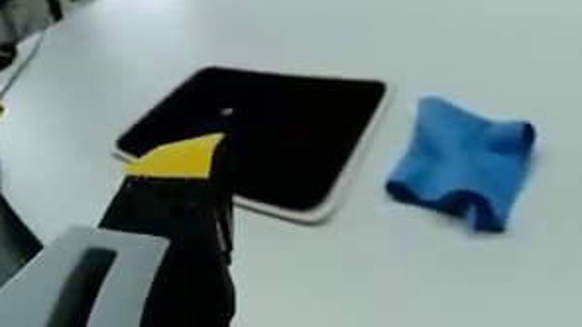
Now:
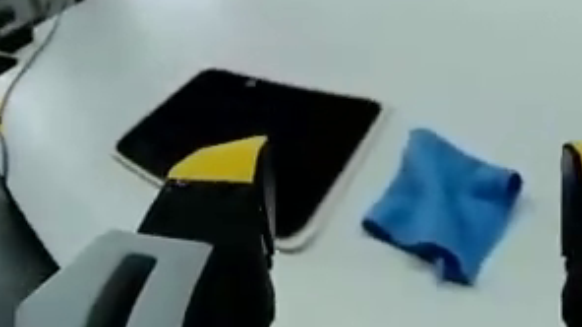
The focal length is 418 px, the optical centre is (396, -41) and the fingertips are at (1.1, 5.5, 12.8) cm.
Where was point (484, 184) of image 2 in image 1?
[498, 138]
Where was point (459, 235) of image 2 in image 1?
[483, 185]
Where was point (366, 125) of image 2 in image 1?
[375, 103]
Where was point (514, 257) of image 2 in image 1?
[539, 204]
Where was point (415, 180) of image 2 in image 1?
[432, 142]
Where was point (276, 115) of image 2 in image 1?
[283, 102]
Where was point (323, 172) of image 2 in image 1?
[338, 148]
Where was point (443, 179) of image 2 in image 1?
[458, 138]
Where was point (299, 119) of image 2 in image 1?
[310, 104]
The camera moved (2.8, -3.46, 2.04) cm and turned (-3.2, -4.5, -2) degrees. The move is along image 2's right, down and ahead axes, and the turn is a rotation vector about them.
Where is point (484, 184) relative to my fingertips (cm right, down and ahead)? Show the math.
Same point in image 1: (498, 138)
Lens distortion: too large to triangulate
Depth by eye ≈ 22.6 cm
Right of the camera ≈ 5.4 cm
Down from the camera ≈ 13.8 cm
Offset = (right, down, depth) - fingertips = (5.4, 13.8, 22.6) - (1.1, 5.5, 12.8) = (4.3, 8.3, 9.8) cm
Between the fingers? no
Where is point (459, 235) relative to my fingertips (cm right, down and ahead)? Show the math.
Same point in image 1: (483, 185)
Lens distortion: too large to triangulate
Depth by eye ≈ 19.3 cm
Right of the camera ≈ 3.5 cm
Down from the camera ≈ 15.2 cm
Offset = (right, down, depth) - fingertips = (3.5, 15.2, 19.3) - (1.1, 5.5, 12.8) = (2.4, 9.7, 6.5) cm
Between the fingers? no
